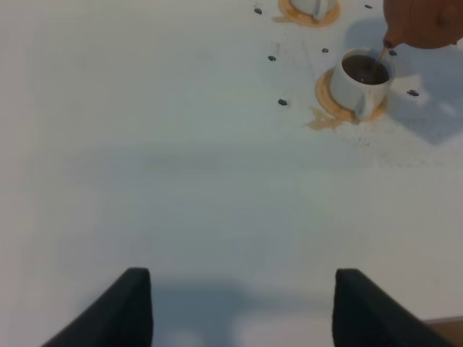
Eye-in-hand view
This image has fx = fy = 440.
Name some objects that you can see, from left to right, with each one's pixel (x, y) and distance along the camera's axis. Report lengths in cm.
1. round wooden coaster: [289, 12], 51.8 cm
2. round wooden coaster: [323, 93], 45.2 cm
3. white coffee cup: [351, 94], 42.2 cm
4. brown teapot: [427, 24], 35.2 cm

